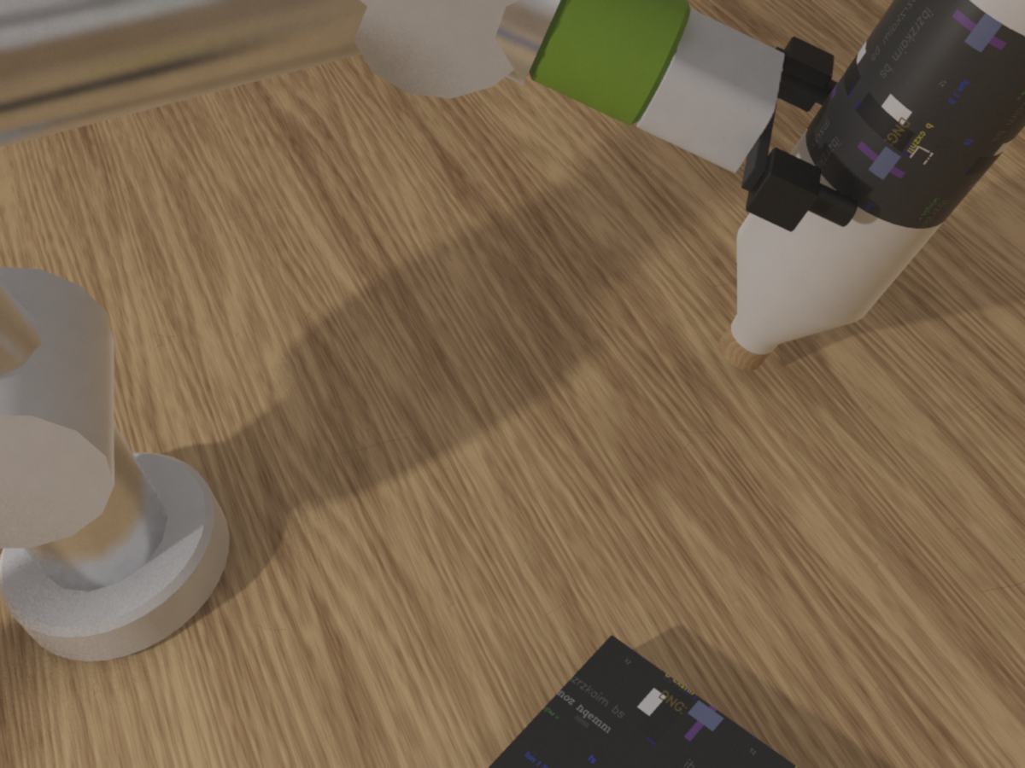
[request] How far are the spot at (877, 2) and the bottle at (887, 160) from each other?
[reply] 487 millimeters
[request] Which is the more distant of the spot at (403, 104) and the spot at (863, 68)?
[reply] The spot at (403, 104)
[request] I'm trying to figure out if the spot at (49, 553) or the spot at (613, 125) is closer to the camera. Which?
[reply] The spot at (49, 553)
